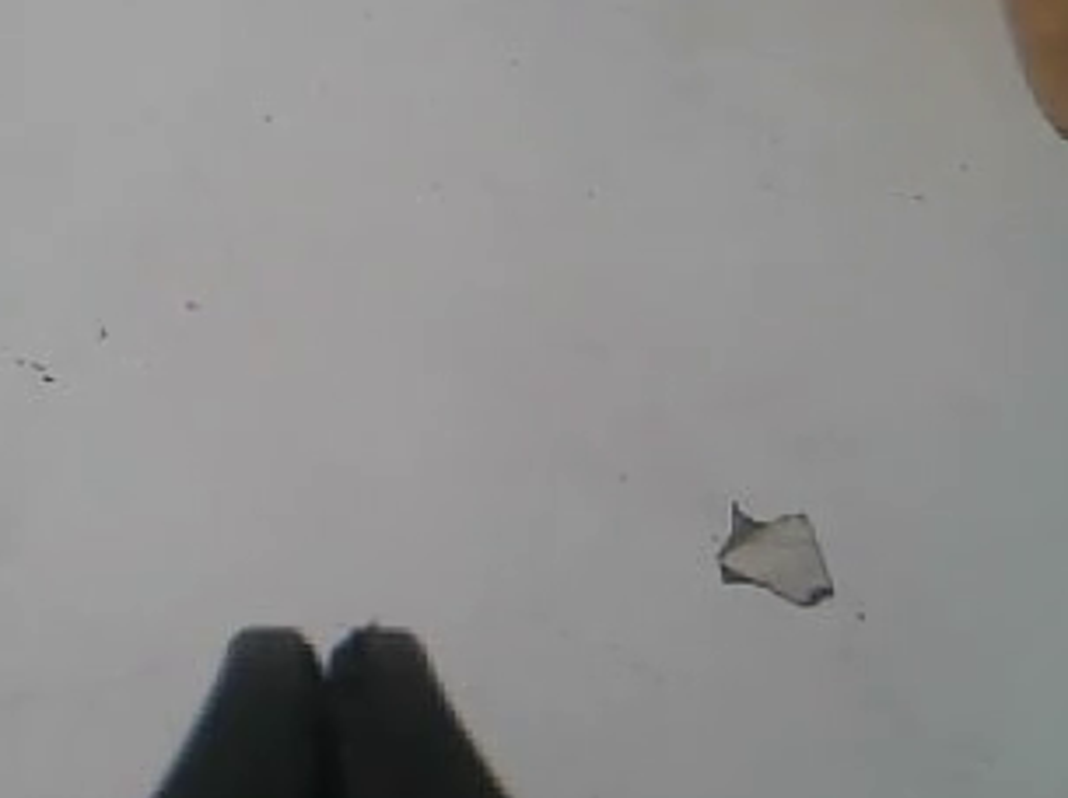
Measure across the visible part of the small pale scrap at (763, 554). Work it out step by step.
Actual size ~ 1.8 cm
Edge pixels: (723, 548), (823, 563)
Size in the image = sqrt((823 - 723)**2 + (563 - 548)**2) = 101 px
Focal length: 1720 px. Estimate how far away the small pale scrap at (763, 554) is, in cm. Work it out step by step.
Distance from the camera = focal length * actual size / size in the image = 1720 * 1.8 / 101 = 30.7 cm
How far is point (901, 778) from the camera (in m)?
0.277
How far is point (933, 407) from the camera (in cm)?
34.4
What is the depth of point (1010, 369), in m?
0.356
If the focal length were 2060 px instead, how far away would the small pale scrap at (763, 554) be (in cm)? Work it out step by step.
Distance from the camera = focal length * actual size / size in the image = 2060 * 1.8 / 101 = 36.7 cm
